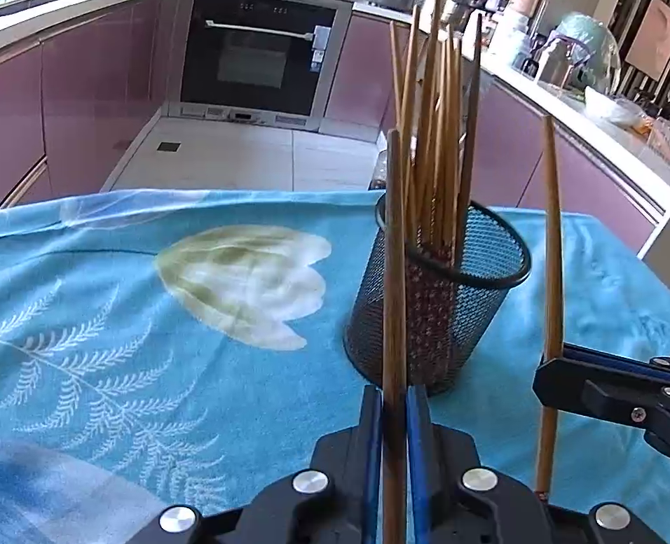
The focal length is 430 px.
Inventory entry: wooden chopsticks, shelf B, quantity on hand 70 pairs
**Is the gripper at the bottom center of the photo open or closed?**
The gripper is closed around a wooden stick.

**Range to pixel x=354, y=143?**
2.45 meters

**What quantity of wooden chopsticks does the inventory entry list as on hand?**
The entry lists 70 pairs on hand.

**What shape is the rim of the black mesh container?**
Round

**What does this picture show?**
A black gripper holds a wooden chopstick-like stick in front of a black mesh cup of similar sticks on a blue patterned cloth, with a kitchen with purple cabinets and an oven behind.

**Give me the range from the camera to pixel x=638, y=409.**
0.11 meters

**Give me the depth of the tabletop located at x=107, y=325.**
0.24 meters

